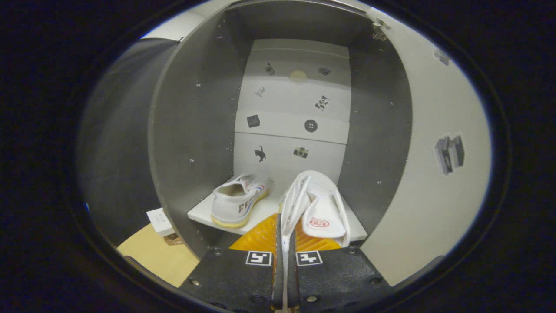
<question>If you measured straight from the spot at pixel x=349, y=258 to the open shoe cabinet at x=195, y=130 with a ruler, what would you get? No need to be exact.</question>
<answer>308 mm</answer>
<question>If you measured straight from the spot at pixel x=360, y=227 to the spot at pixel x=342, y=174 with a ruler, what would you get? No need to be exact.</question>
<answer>214 mm</answer>
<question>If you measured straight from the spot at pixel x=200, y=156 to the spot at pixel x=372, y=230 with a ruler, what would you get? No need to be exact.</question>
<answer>375 mm</answer>
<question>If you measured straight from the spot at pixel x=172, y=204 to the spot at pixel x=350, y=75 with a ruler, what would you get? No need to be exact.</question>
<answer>611 mm</answer>
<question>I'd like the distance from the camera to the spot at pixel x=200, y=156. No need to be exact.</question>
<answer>269 mm</answer>
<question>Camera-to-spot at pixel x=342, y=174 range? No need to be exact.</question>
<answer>408 mm</answer>
